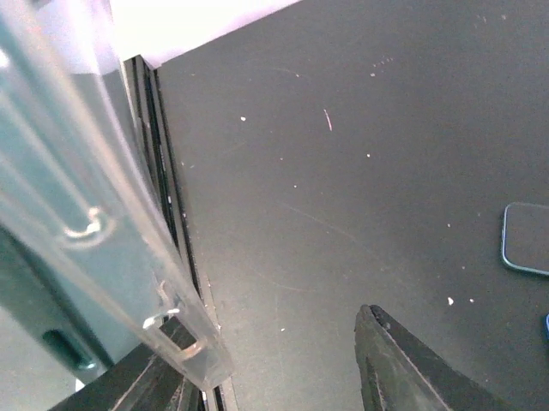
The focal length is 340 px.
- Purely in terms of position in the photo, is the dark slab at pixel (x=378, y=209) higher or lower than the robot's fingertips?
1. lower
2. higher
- 2. higher
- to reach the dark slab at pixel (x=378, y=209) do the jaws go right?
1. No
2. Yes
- 2. Yes
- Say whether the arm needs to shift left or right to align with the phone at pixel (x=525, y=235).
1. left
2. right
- 2. right
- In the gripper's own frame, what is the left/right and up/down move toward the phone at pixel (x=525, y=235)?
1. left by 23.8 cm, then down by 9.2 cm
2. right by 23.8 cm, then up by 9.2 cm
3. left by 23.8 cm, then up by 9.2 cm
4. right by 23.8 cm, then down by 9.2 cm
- 4. right by 23.8 cm, then down by 9.2 cm
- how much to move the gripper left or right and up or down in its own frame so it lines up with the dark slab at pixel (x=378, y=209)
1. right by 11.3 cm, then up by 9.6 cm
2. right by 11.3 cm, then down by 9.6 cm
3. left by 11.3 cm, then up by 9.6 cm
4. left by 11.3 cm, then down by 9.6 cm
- 2. right by 11.3 cm, then down by 9.6 cm
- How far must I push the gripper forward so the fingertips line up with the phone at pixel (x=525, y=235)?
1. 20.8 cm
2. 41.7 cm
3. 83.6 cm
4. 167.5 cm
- 1. 20.8 cm
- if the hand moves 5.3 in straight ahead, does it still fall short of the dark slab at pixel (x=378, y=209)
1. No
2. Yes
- 2. Yes
